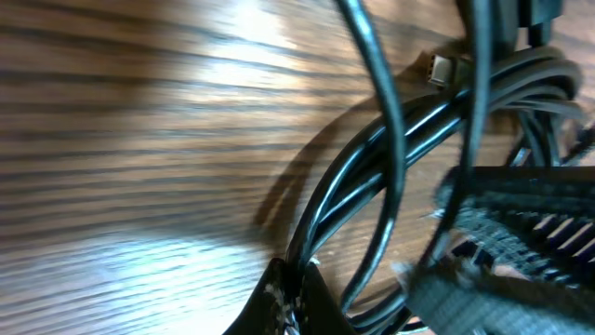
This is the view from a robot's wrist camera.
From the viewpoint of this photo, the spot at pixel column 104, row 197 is 7.1 cm away.
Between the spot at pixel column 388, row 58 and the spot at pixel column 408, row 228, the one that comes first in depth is the spot at pixel column 388, row 58.
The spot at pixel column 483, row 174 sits 8.6 cm from the camera.
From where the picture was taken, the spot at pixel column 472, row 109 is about 8.5 cm away.
